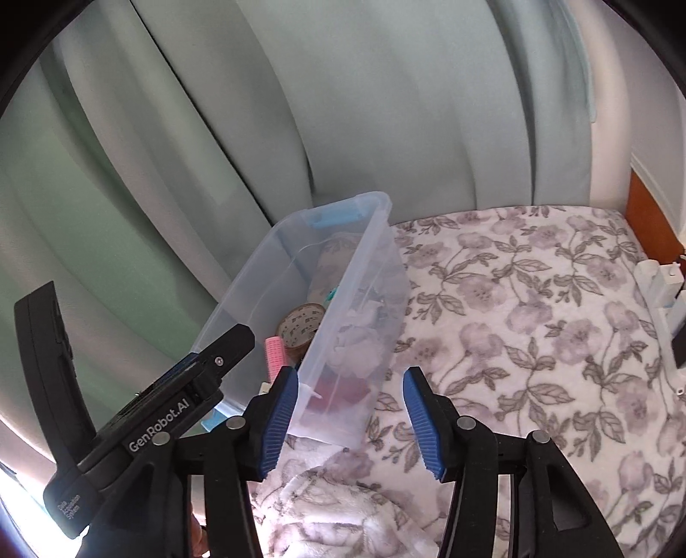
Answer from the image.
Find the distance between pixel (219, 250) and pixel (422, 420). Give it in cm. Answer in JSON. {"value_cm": 42.2}
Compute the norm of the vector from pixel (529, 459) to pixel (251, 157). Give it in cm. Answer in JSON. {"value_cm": 49.2}
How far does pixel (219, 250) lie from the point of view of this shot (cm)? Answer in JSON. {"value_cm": 40.4}
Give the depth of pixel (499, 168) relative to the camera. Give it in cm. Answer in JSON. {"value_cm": 33.3}
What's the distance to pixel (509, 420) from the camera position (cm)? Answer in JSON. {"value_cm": 22.6}
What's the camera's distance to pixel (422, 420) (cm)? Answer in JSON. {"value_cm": 8.6}
